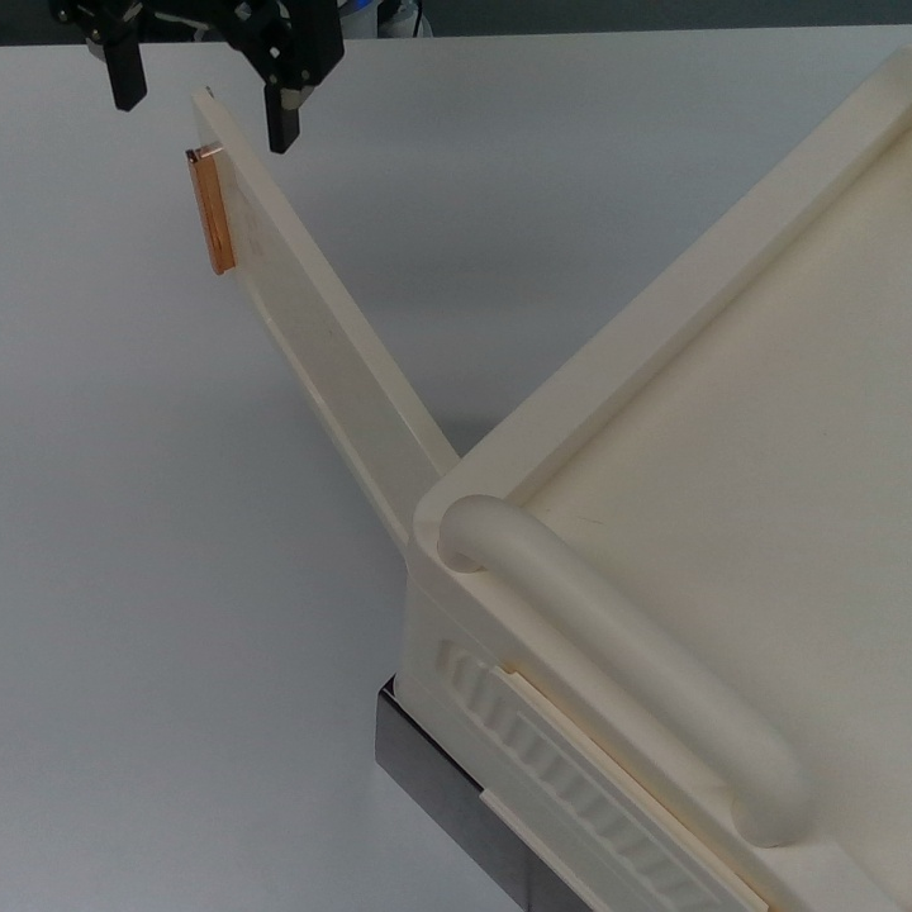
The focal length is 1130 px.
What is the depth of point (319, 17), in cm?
52.3
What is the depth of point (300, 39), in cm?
52.1
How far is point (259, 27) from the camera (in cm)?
53.6
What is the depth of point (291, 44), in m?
0.525
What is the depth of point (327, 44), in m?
0.541
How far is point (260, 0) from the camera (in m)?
0.545
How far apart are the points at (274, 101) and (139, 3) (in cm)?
7.9
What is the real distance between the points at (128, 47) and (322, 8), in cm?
12.4
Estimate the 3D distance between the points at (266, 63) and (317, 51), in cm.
2.8
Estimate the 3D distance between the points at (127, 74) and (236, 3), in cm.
9.6
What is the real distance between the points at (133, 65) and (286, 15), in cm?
12.1
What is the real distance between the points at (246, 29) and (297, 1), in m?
0.034
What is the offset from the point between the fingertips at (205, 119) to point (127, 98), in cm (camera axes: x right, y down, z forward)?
-4.2, -1.2, 0.3
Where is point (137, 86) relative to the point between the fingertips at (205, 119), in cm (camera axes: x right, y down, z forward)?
-3.8, -2.0, 0.9
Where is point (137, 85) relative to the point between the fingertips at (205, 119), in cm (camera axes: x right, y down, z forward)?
-3.8, -2.1, 0.9
